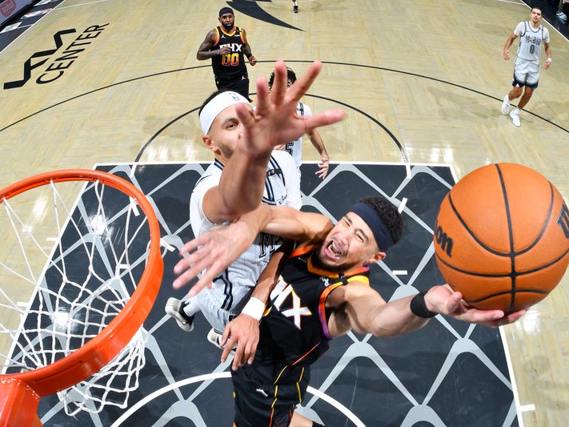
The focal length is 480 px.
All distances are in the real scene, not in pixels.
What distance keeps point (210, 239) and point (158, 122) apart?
5346mm

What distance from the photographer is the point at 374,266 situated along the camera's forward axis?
4.70 metres

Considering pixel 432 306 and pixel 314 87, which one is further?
pixel 314 87

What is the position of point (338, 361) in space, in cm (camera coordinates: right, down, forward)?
(45, 123, 397)

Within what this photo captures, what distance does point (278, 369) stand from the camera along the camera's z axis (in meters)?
2.75

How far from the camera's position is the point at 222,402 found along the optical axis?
3.71 meters

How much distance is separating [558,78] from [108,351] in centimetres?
849

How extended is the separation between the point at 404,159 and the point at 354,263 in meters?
3.81

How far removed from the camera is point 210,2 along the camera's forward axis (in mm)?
11065

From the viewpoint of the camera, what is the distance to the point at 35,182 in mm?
3059

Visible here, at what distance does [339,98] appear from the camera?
7.31 meters

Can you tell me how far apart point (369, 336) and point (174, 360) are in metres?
1.68

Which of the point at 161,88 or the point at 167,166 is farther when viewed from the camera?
the point at 161,88

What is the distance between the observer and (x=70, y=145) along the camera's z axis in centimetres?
652

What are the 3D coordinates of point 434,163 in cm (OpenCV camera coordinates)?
(188, -63, 603)

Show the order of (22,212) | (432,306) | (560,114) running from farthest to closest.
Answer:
(560,114) > (22,212) > (432,306)

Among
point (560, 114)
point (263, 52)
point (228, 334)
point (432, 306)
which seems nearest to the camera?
point (432, 306)

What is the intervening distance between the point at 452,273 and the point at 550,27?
33.8 ft

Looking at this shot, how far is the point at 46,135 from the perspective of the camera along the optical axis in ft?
22.3

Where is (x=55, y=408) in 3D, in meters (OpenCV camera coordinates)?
(-1.78, 1.52, 3.67)

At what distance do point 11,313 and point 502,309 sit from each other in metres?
4.24

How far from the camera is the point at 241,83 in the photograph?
236 inches

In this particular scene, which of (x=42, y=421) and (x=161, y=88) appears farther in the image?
(x=161, y=88)
